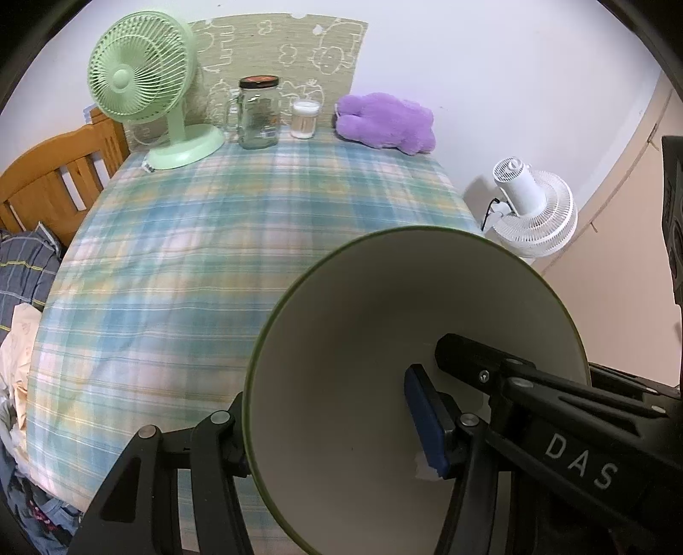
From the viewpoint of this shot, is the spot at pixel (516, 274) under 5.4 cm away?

no

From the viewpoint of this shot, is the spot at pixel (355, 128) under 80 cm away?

yes

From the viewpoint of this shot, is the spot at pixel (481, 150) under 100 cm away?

yes

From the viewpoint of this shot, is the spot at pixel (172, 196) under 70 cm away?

yes

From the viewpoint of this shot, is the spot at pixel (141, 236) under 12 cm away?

no

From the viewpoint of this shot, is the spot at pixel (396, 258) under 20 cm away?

yes

